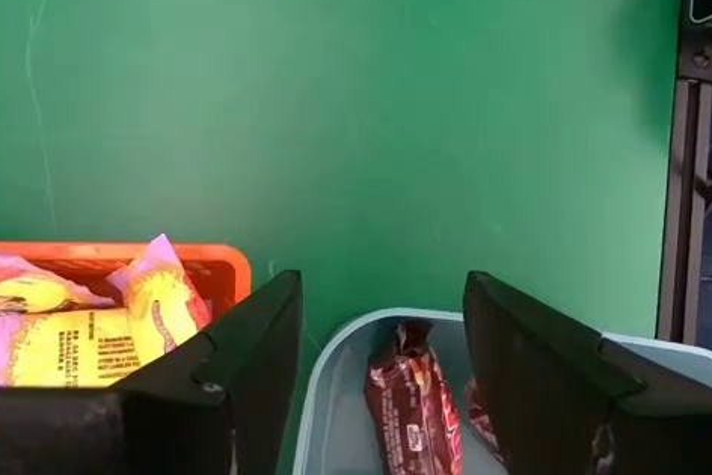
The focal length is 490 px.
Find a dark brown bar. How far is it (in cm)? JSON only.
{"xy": [412, 403], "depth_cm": 18.0}
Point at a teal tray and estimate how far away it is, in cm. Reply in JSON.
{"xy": [343, 383], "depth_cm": 20.2}
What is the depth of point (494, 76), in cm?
22.8
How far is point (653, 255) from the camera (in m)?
0.227
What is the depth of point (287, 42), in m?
0.221
